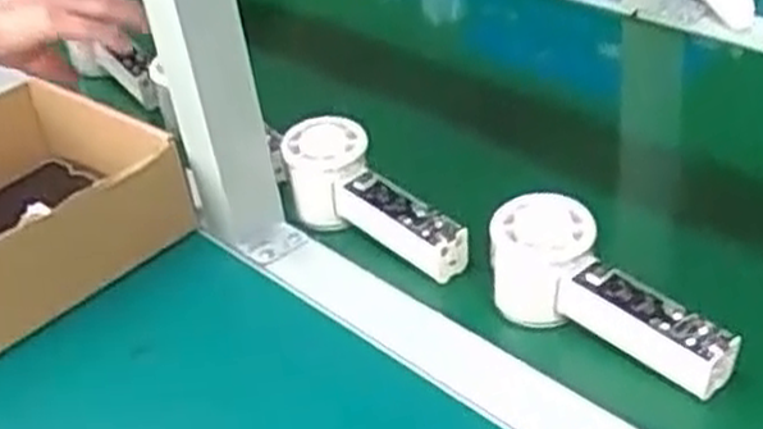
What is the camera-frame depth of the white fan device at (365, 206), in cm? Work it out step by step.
Opposite edges: (287, 130), (446, 284)
Physical size across the view ≈ 14.2 cm
Size in the image = √((446 − 287)² + (284 − 130)²) = 221 px
Focal length ≈ 1020 px
Distance from the camera = focal length × physical size / size in the image = 1020 × 14.2 / 221 = 65.5 cm
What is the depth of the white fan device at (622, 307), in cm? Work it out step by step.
Opposite edges: (489, 238), (742, 341)
Physical size across the view ≈ 15.0 cm
Size in the image = √((742 − 489)² + (341 − 238)²) = 273 px
Distance from the camera = focal length × physical size / size in the image = 1020 × 15.0 / 273 = 56.0 cm
